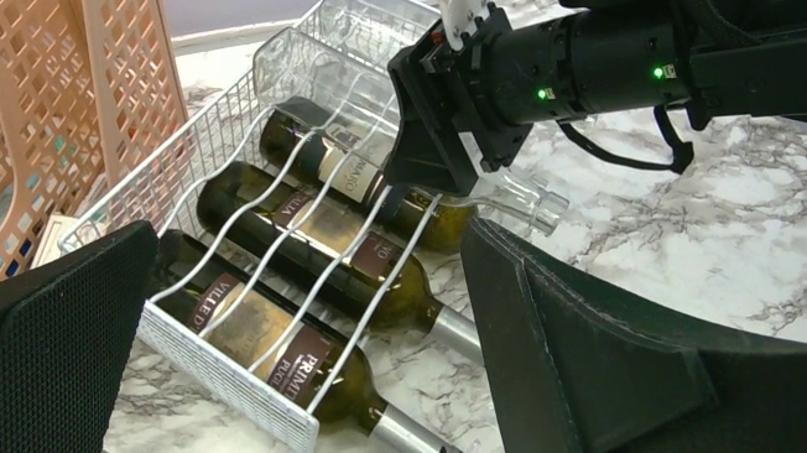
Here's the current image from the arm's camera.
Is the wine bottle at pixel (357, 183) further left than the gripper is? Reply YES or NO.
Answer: NO
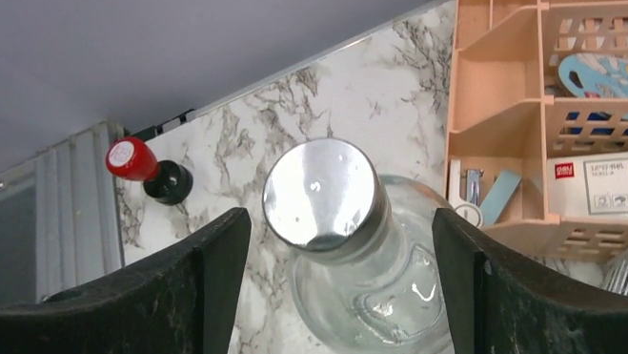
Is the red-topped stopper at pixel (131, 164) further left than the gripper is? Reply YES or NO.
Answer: YES
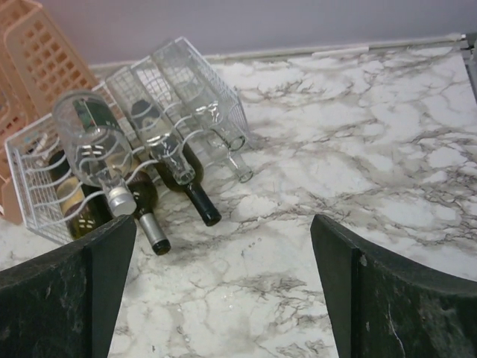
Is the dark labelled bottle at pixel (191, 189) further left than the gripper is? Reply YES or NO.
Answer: YES
